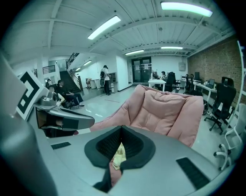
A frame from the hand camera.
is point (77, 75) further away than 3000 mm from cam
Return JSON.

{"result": true}

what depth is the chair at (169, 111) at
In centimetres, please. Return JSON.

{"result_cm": 37.4}

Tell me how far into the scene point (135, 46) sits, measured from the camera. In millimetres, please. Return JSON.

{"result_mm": 2919}

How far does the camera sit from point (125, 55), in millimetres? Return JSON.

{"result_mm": 3816}

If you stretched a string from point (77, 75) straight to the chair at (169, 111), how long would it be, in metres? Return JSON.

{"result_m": 6.488}

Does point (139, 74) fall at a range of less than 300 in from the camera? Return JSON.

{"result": true}

